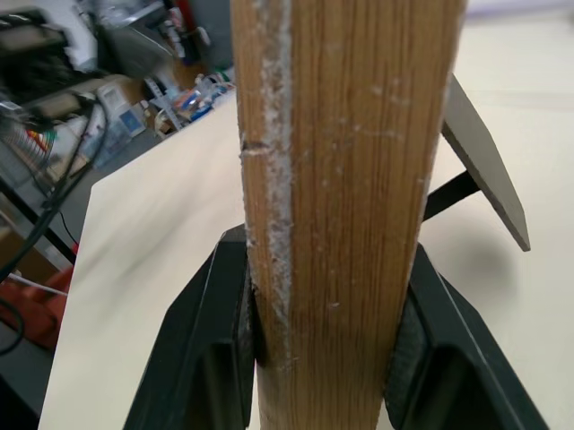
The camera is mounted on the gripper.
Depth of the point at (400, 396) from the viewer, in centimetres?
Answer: About 6.4 centimetres
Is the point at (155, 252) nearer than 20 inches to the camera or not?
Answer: Yes
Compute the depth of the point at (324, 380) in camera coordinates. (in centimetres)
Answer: About 7.0 centimetres
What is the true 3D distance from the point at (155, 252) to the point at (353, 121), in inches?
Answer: About 12.7 inches
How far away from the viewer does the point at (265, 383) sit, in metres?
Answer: About 0.075 metres
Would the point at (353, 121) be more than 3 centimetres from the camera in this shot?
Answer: Yes
